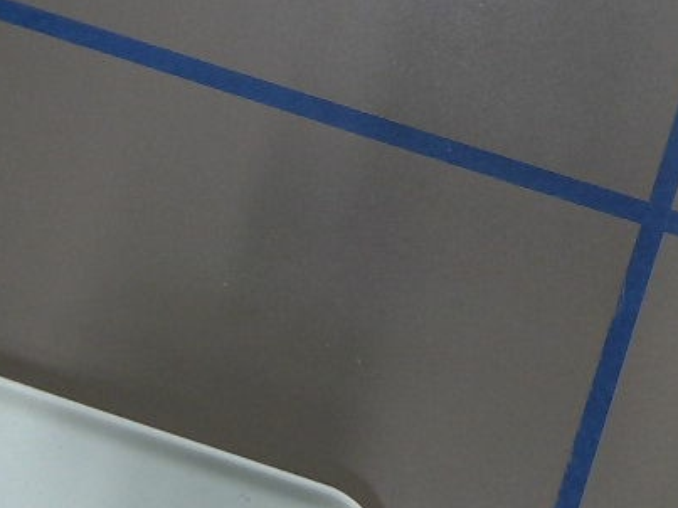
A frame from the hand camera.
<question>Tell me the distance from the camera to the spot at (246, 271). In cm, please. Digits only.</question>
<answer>33.3</answer>
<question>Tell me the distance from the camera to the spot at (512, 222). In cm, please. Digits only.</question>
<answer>33.1</answer>
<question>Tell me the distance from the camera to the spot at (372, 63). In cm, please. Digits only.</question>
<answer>33.7</answer>
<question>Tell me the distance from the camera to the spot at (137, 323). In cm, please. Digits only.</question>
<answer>33.2</answer>
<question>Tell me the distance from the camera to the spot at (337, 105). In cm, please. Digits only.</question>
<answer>33.6</answer>
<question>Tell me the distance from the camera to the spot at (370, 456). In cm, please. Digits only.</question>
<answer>32.6</answer>
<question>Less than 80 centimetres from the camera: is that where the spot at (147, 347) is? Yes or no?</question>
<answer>yes</answer>
